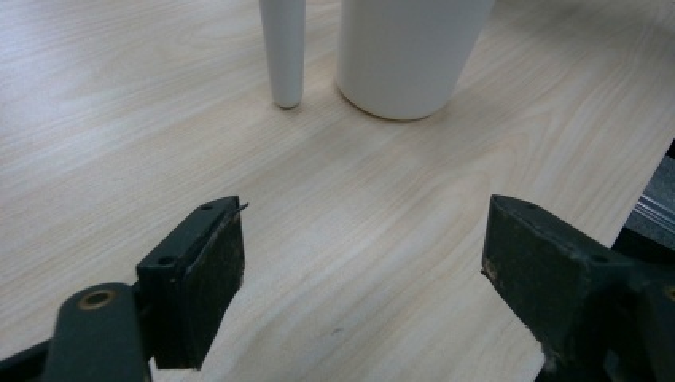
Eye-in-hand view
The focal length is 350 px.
Compute the depth of the point at (233, 350) in camera coordinates. (in inches) Reply in plain English.
4.5 in from the camera.

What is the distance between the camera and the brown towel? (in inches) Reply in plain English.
I can't answer that: there isn't a brown towel in the photo.

Okay, the point at (218, 137) versus the point at (495, 27): which one's closer to the camera? Reply in plain English.
The closer one is the point at (218, 137).

Any cup in view? (yes/no)
Yes

